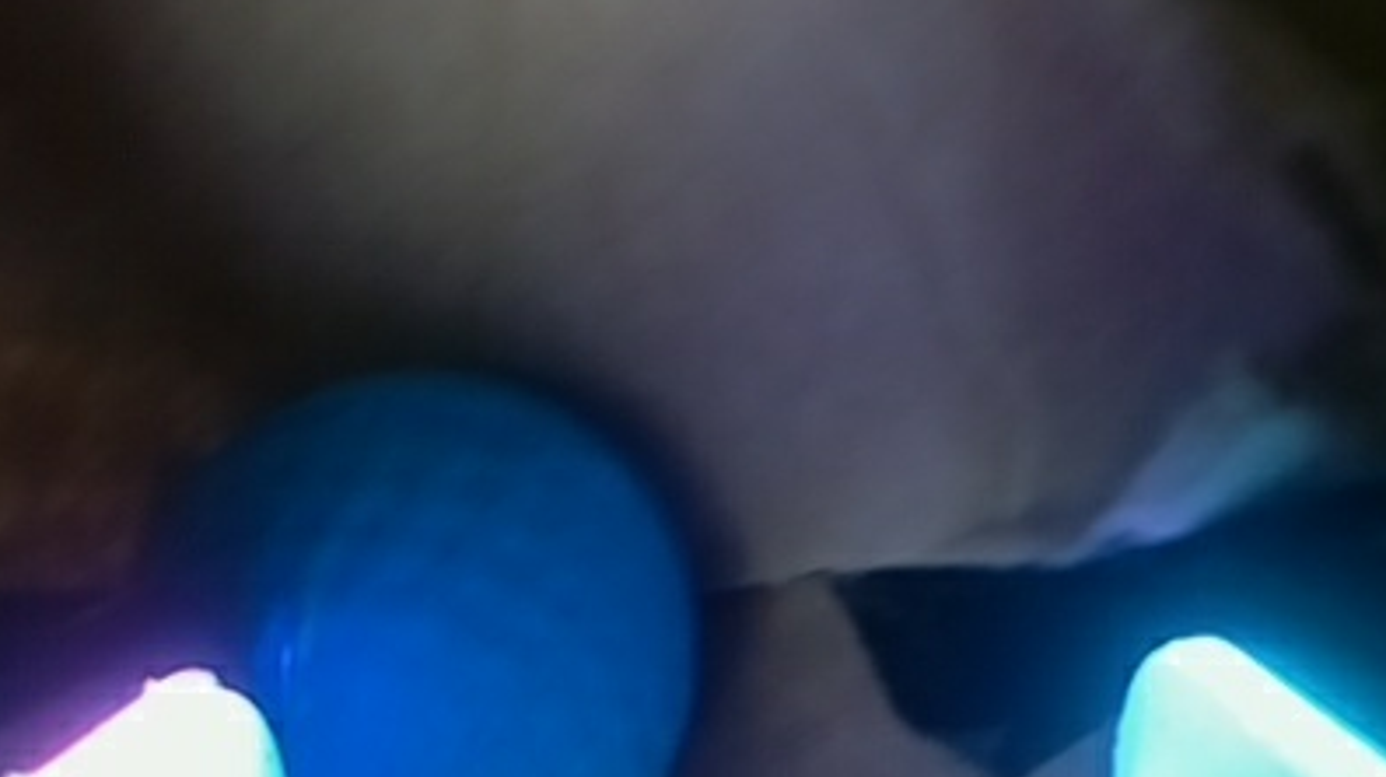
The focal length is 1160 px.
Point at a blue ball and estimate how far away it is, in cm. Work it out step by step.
Pixel: (474, 656)
Opposite edges: (261, 705), (688, 578)
Span in pixels = √((688 - 261)² + (705 - 578)²) = 445 px
Physical span ≈ 3.1 cm
Depth = focal length × physical span / span in pixels = 1160 × 3.1 / 445 = 8.1 cm
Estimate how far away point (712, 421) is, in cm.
8.9
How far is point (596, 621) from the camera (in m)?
0.080
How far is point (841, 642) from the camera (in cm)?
9.2
